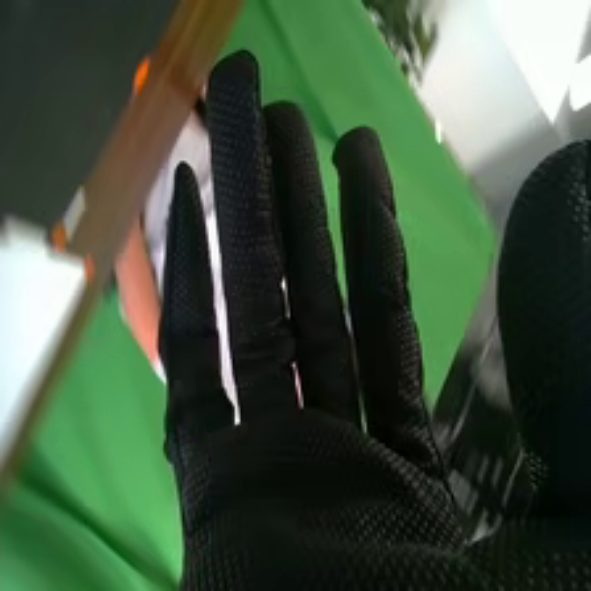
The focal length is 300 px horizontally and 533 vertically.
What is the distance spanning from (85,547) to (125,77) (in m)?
1.052

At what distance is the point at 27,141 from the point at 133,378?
37.55 inches

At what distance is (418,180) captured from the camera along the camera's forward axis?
114.2 cm

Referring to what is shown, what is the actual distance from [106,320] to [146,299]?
473 millimetres

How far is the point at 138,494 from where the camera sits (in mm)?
1016

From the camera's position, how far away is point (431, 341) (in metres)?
1.114

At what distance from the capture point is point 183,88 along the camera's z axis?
1.205 ft

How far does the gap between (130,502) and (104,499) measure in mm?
80

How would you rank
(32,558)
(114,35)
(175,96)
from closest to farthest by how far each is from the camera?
(114,35), (175,96), (32,558)

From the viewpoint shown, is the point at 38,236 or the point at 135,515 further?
the point at 135,515

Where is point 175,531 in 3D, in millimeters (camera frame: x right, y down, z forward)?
(-431, 470, 1038)

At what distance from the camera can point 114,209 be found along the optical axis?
326 millimetres

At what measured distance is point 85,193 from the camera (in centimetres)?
27.2

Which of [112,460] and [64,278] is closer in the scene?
[64,278]

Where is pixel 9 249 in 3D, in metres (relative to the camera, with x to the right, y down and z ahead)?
(-0.211, -0.018, 0.216)

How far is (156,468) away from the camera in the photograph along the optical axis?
103.5cm

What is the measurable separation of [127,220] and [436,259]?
1059 mm

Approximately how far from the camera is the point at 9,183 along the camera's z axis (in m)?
0.195

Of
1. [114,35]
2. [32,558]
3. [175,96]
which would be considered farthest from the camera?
[32,558]

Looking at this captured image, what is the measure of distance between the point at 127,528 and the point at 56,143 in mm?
1016

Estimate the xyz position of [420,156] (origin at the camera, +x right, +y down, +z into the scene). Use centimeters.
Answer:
(47.4, -29.7, 115.1)

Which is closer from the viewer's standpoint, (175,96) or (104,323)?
(175,96)

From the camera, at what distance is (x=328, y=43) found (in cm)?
117.9
